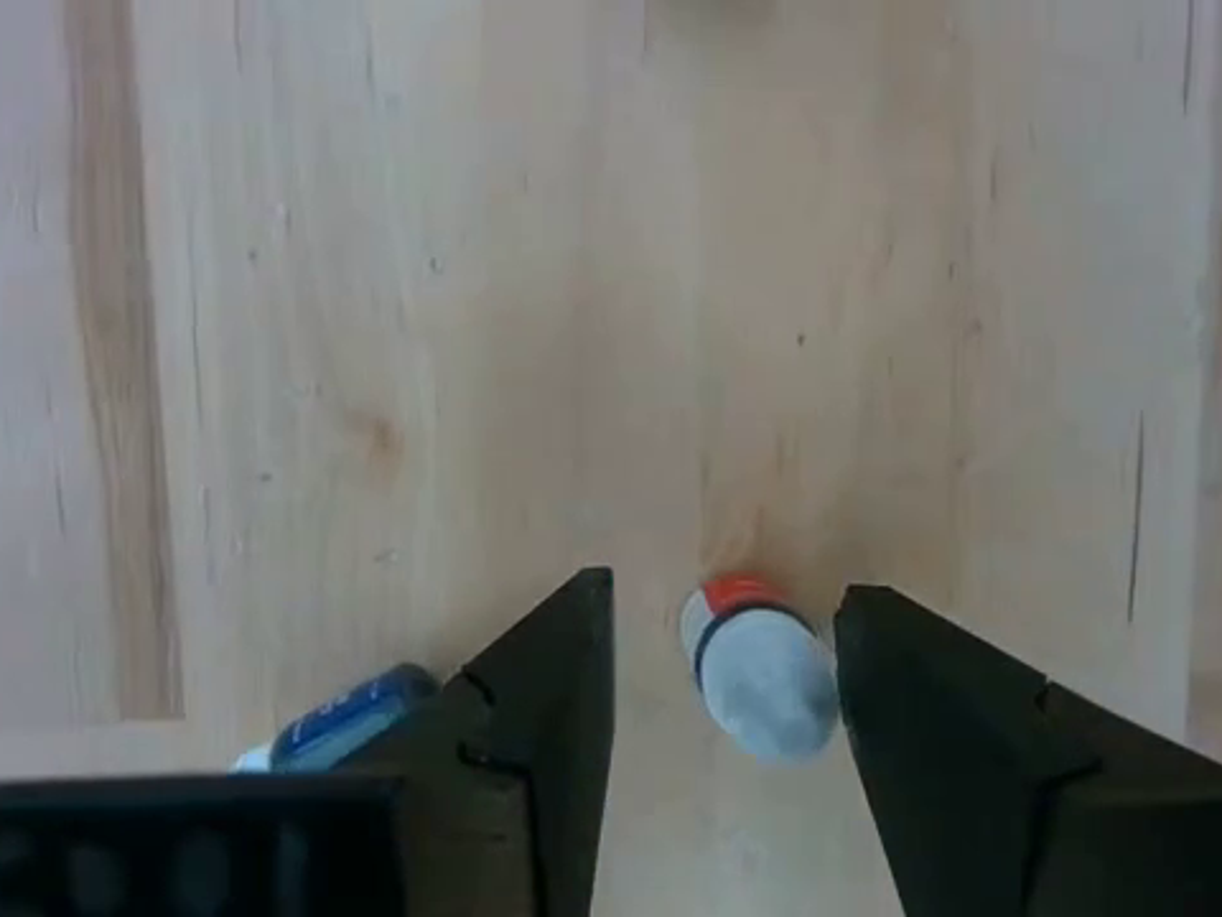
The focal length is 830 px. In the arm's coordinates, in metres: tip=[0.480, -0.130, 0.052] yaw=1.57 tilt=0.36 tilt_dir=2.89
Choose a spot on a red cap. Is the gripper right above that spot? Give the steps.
Red cap: pixel (754, 668)
Spot straight below the gripper: (734, 607)
Gap right in the image ≈ 0.002 m
Gap up in the image ≈ -0.007 m
Image right, in the arm's axes = (cos(yaw), sin(yaw)) = (cos(1.57), sin(1.57)) = (0.001, 1.000)
Image up, in the arm's axes = (-sin(yaw), cos(yaw)) = (-1.000, 0.001)
Move = gap right × image right + gap up × image up = 0.002 × (0.001, 1.000) + (-0.007) × (-1.000, 0.001) = (0.007, 0.002) m
New position = tip + move = (0.480, -0.130) + (0.007, 0.002) = (0.487, -0.128) m
Length of the move = √(0.007² + 0.002²) = 0.007 m
Lined up (within 0.02 m)? 0.007 < 0.02, so yes
